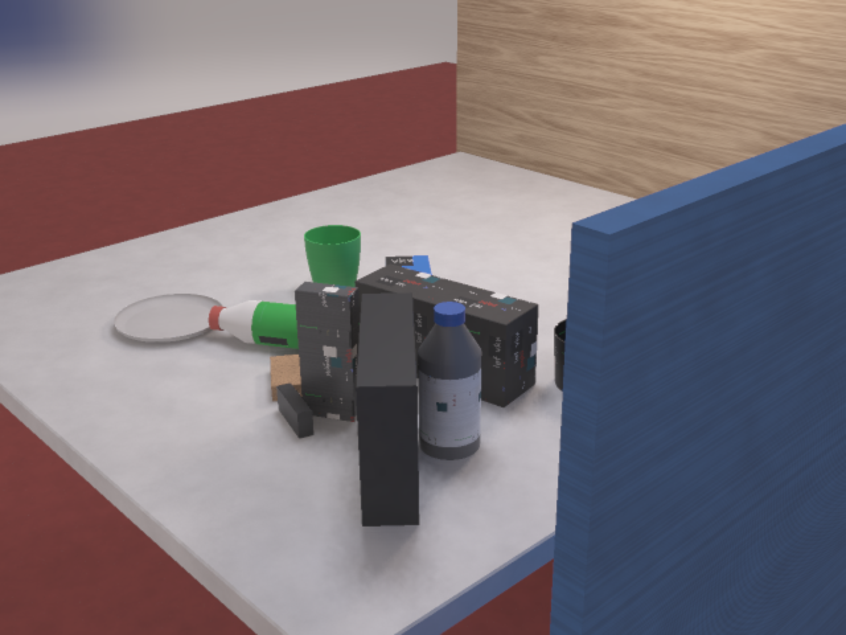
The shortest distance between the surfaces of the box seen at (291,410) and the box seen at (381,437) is 2 in.
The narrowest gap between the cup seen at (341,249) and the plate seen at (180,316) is 5 in.
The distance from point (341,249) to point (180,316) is 9 in.
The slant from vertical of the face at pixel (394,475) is 0°.
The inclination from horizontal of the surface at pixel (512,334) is 90°.
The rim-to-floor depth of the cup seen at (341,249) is 3 in.
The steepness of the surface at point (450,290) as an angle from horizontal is 0°.
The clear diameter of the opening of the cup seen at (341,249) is 3 in.
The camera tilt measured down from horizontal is 25°.
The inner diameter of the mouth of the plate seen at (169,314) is 5 in.
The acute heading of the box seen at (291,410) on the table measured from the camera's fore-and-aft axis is 25°.
